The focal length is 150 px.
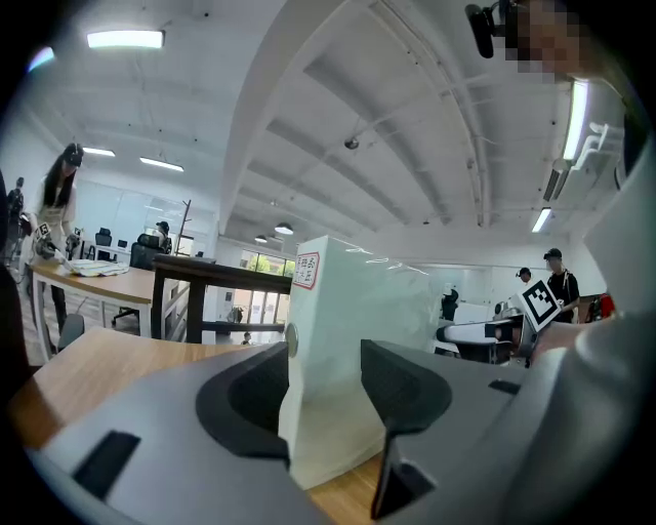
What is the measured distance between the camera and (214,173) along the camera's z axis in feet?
12.316

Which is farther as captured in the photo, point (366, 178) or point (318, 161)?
point (366, 178)

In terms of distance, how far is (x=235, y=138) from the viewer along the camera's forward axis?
44.94 inches

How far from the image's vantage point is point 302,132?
2.616 m

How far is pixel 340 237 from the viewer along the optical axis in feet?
25.821

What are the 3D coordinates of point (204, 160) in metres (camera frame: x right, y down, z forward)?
(-3.494, -2.987, 3.265)

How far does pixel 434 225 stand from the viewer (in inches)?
199.62

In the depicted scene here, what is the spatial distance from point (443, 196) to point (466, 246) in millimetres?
2094

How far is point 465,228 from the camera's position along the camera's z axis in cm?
423.7

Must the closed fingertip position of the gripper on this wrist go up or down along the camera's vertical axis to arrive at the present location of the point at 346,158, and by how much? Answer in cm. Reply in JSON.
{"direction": "up", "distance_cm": 254.0}

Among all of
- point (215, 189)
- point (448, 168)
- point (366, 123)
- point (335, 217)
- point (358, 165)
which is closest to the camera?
point (366, 123)

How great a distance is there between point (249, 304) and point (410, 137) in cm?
901.7

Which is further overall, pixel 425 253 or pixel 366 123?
pixel 425 253

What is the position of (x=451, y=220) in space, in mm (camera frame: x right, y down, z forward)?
(4282, -1515, 4428)

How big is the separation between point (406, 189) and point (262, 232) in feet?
21.123

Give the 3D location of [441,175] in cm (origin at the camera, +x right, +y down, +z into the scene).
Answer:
(260.6, -203.7, 280.3)

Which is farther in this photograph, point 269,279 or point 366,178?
point 366,178

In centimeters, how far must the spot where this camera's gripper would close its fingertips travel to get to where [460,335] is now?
20.5

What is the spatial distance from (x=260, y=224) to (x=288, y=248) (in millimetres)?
1848

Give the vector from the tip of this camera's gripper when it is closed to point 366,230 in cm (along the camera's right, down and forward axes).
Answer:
(191.7, -175.1, 727.3)

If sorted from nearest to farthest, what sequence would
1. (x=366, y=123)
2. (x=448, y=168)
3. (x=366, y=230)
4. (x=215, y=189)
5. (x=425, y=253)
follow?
(x=366, y=123), (x=448, y=168), (x=215, y=189), (x=425, y=253), (x=366, y=230)

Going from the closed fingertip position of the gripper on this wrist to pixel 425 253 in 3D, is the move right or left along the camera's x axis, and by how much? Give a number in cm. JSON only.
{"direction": "right", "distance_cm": 369.8}

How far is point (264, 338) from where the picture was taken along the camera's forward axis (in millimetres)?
7498

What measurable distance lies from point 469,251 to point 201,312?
6.400m

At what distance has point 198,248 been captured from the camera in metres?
5.678

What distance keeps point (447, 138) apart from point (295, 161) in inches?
131.59

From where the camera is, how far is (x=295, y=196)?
199.47 inches
